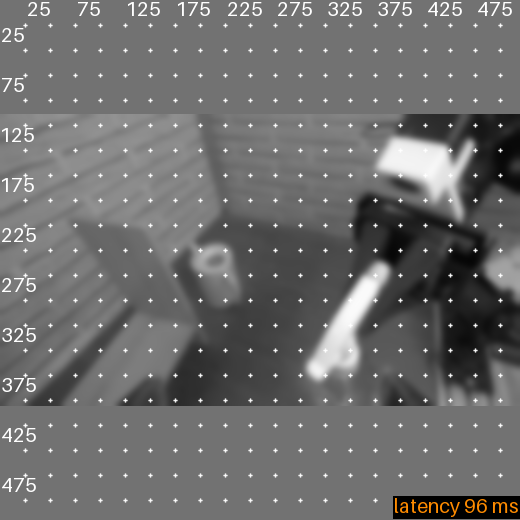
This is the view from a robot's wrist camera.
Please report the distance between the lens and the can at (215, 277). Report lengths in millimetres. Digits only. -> 521
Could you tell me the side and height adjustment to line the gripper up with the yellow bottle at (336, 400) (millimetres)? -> 49 to the right, then 94 down
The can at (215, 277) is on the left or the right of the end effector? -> left
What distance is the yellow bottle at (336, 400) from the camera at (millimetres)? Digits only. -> 185
